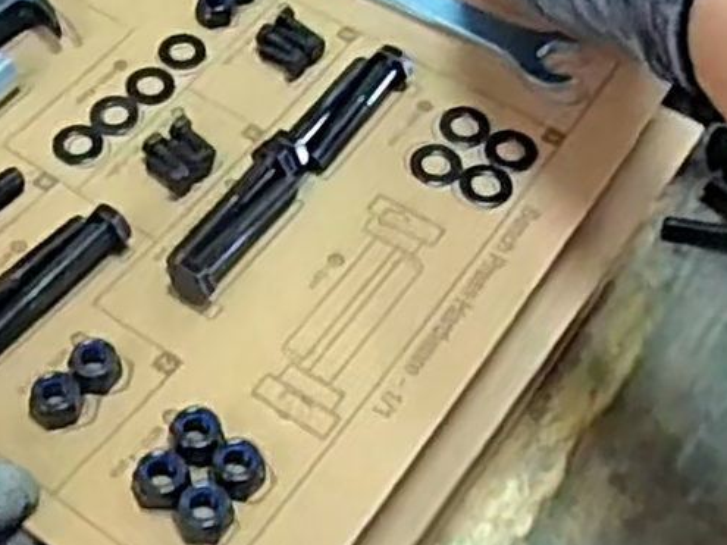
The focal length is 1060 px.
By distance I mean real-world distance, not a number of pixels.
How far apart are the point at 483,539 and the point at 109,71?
0.778 ft

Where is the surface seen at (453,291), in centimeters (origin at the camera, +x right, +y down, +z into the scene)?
(3.0, 0.6, 37.0)

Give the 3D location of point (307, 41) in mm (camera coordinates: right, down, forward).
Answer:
(-22, -93, 422)

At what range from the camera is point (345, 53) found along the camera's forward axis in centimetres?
42.5

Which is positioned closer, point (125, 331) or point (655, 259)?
point (125, 331)

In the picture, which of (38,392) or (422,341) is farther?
(422,341)

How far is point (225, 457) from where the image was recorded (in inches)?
12.30

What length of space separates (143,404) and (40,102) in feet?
0.47

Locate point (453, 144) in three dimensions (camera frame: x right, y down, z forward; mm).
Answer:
(34, -49, 407)

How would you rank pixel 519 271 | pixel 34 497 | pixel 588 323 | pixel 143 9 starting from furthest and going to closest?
pixel 588 323
pixel 143 9
pixel 519 271
pixel 34 497

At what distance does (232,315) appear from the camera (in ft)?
1.16

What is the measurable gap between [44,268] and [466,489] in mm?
194

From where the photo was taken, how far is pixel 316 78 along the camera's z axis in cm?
41.9

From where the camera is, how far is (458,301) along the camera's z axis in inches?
14.48

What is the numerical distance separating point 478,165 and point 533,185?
0.85 inches

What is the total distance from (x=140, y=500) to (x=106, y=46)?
0.20 m

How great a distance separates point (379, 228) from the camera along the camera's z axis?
15.07 inches

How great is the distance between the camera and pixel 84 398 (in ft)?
1.07

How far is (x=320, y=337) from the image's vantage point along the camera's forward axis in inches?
13.90

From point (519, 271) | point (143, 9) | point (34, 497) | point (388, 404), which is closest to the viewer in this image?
point (34, 497)

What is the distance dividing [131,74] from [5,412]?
0.510 ft

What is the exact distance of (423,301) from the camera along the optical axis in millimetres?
366

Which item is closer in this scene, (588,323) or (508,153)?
(508,153)
